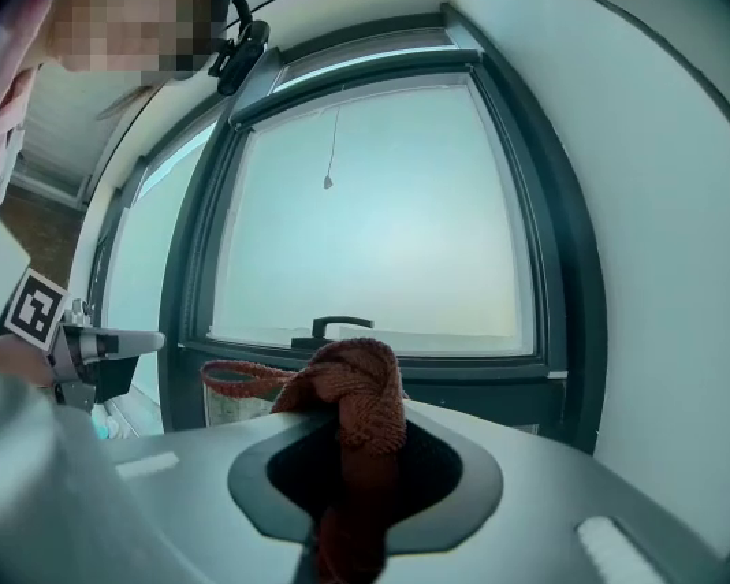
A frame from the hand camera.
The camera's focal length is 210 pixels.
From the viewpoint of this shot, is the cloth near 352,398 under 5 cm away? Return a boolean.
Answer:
false
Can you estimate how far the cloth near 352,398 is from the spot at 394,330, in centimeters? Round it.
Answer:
Looks like 32 cm.
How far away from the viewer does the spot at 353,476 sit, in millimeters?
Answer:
Maybe 68 mm.
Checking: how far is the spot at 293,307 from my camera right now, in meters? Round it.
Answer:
Around 0.46 m.
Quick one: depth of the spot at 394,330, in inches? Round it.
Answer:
15 in, roughly.
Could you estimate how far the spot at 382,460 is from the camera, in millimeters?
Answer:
I'd say 68 mm.
